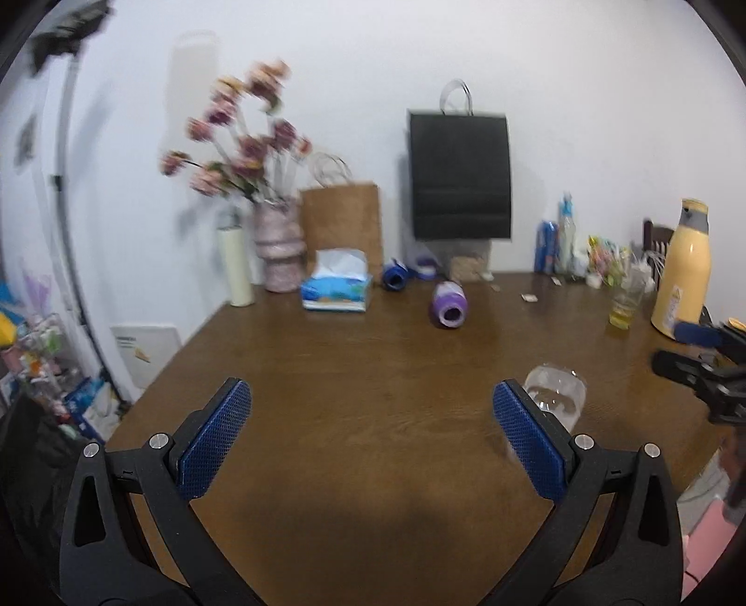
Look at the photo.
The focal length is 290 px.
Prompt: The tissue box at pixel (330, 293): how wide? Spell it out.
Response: Three inches.

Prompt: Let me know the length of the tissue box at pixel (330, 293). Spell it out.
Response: Six inches.

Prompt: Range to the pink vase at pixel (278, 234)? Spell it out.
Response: Twenty-six inches.

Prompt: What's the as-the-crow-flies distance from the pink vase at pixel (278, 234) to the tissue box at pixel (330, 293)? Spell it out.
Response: Eight inches.

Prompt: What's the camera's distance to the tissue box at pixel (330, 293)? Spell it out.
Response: Twenty-three inches.

